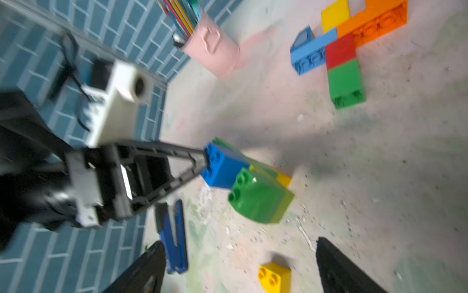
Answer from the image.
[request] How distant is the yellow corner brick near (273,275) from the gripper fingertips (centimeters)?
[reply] 14.6
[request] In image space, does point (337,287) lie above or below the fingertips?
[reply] Below.
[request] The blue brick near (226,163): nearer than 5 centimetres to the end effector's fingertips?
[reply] No.
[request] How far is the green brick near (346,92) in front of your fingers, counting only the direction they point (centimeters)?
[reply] 13.8
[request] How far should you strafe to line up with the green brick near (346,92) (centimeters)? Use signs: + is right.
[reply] 12.6
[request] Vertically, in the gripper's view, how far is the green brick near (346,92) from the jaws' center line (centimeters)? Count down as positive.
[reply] -6.0
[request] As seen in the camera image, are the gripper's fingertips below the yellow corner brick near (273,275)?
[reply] No.
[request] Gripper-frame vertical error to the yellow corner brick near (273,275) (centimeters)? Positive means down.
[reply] 12.7
